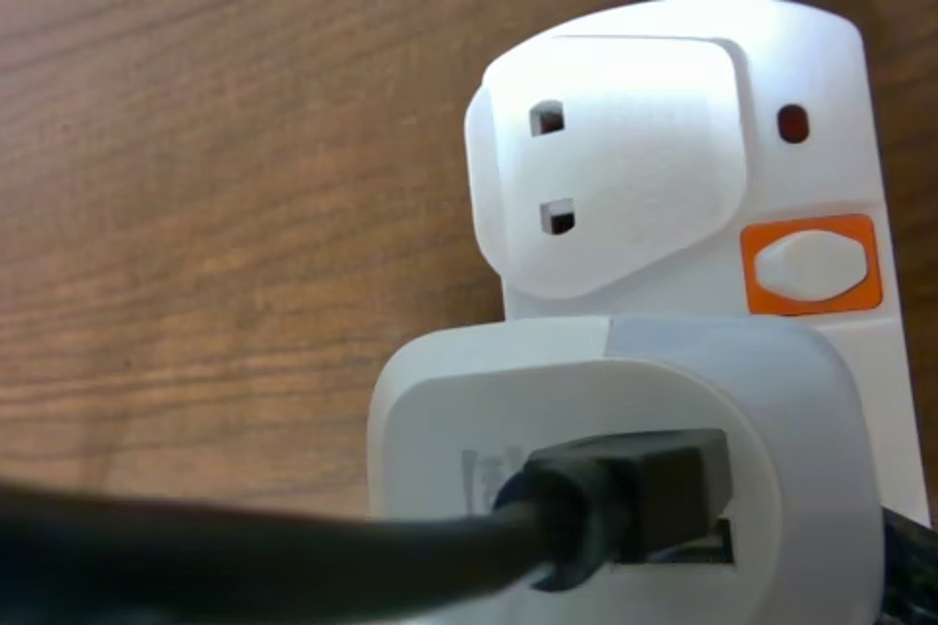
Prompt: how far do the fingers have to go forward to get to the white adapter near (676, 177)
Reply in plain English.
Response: It's 3.6cm.

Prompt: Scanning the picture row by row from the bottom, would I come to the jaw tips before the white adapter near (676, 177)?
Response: Yes.

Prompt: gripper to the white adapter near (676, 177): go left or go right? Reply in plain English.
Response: The answer is right.

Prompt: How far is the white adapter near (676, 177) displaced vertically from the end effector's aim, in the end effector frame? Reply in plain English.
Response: That's 5.3cm up, gripper frame.

